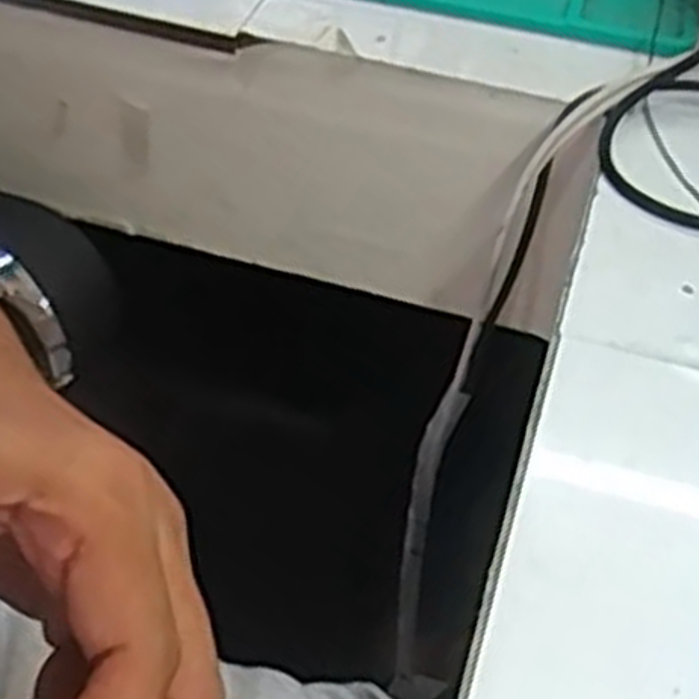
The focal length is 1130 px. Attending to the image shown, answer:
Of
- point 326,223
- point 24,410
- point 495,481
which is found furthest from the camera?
point 495,481

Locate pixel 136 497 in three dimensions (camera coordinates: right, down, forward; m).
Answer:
(-0.052, 0.036, 0.285)

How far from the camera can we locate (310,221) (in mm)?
465

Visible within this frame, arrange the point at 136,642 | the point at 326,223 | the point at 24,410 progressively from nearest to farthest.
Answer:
1. the point at 136,642
2. the point at 24,410
3. the point at 326,223

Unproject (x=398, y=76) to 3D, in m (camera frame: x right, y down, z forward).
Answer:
(0.018, -0.099, 0.403)

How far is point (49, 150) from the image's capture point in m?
0.48

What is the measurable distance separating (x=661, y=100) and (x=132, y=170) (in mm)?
220

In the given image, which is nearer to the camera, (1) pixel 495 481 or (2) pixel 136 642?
(2) pixel 136 642

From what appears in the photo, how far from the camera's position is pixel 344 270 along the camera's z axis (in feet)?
1.57

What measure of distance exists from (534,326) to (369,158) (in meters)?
0.10

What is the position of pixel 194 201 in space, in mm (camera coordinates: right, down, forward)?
(-65, -62, 480)

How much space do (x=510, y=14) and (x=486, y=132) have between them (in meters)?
0.06

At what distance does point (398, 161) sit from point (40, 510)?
20.4cm

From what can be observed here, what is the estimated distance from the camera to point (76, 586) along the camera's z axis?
0.27 meters

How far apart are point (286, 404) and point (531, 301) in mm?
217

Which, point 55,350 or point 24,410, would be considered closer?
point 24,410

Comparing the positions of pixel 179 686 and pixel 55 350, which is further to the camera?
pixel 55 350

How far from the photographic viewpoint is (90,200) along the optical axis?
0.50m

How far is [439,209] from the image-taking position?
17.09 inches

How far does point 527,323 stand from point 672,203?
0.399 ft

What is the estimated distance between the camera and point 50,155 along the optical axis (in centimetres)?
48.3

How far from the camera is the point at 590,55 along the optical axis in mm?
408

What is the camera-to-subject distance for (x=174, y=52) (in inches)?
16.76
